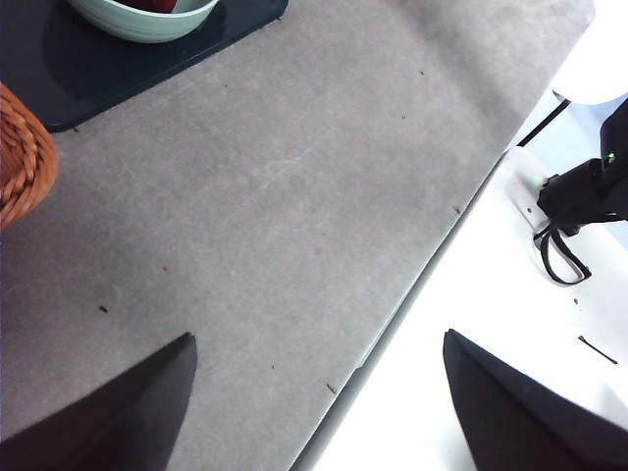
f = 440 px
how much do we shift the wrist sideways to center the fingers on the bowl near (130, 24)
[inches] Left 5.0 in
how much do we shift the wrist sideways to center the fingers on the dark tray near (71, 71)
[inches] Left 6.7 in
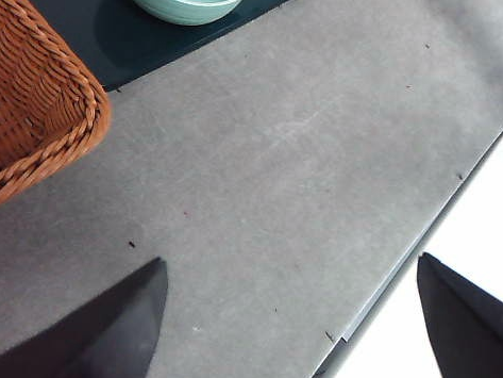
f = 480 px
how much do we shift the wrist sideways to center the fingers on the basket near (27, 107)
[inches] Left 7.1 in
